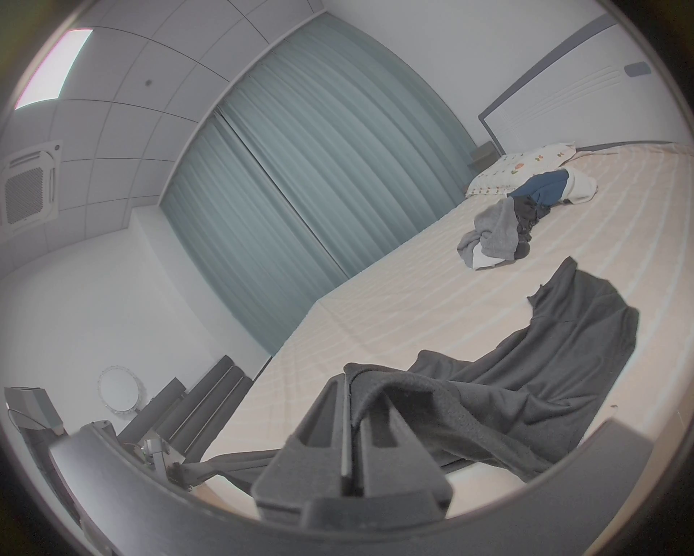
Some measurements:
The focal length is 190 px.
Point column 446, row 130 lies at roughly 1.248 m from the camera.
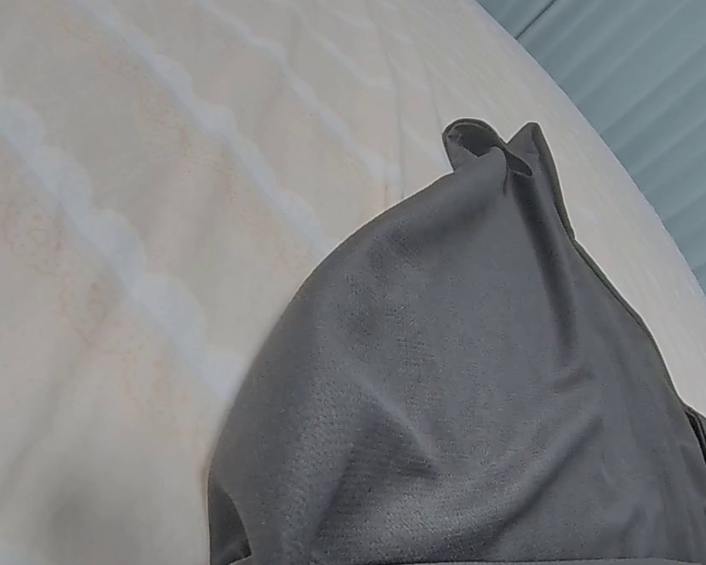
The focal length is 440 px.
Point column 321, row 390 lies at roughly 0.122 m from the camera.
